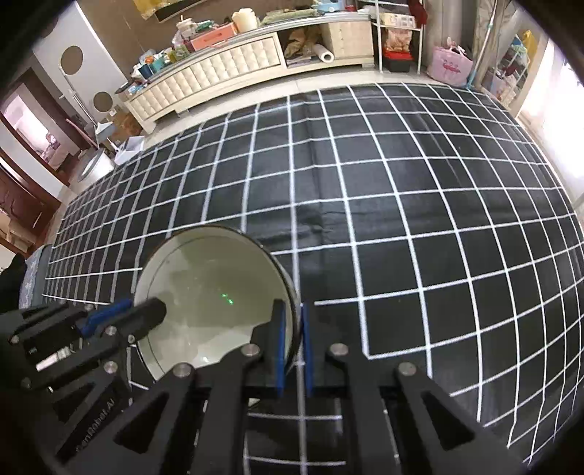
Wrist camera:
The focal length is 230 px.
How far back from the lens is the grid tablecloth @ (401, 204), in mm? about 180 millimeters
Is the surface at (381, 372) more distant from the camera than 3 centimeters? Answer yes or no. yes
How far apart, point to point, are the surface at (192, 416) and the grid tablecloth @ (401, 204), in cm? about 21 centimeters
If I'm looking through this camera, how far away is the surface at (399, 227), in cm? about 17 centimeters
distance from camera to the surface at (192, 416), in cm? about 5 centimeters
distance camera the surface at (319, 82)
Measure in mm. about 1015 millimeters
